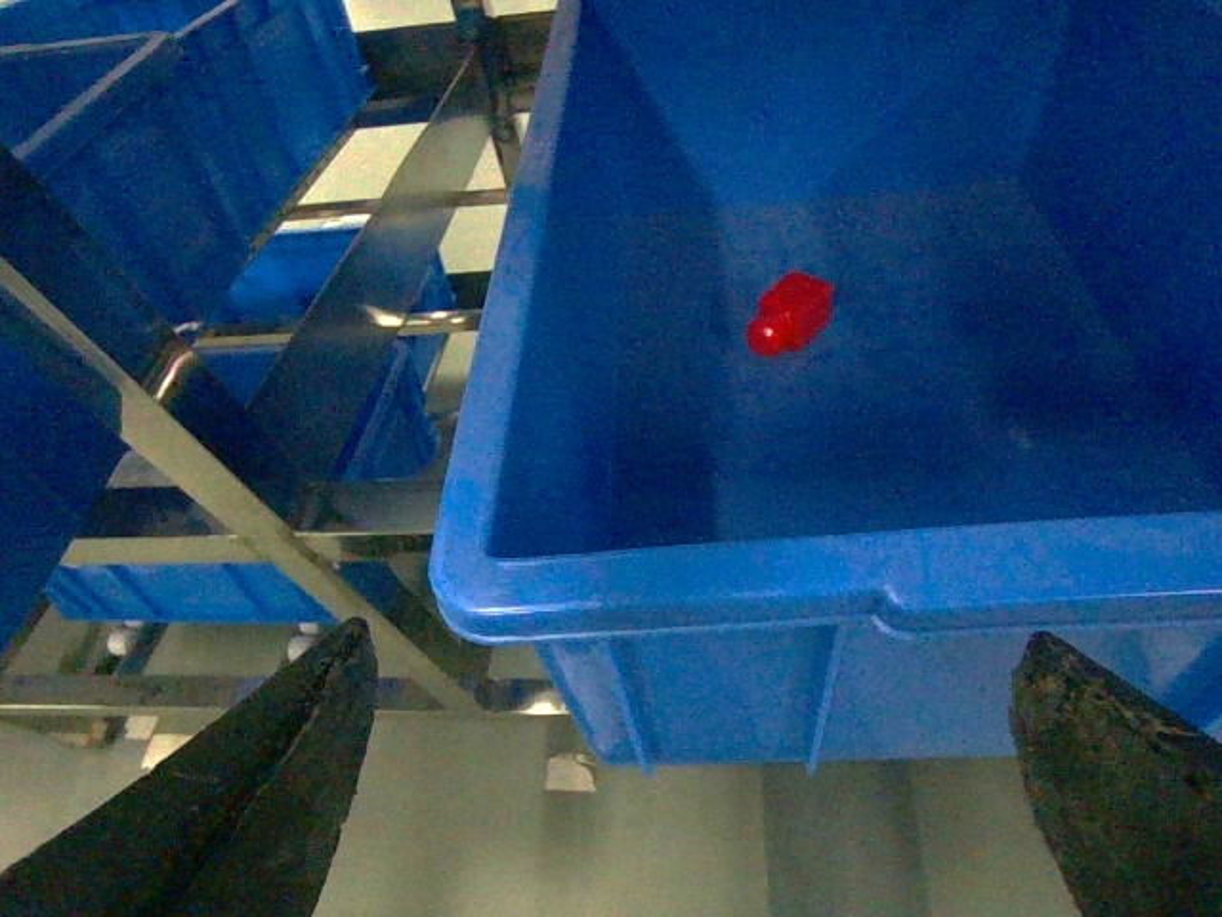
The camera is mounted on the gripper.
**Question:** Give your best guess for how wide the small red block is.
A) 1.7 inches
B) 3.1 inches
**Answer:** A)

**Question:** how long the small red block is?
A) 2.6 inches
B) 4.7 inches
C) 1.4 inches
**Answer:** A)

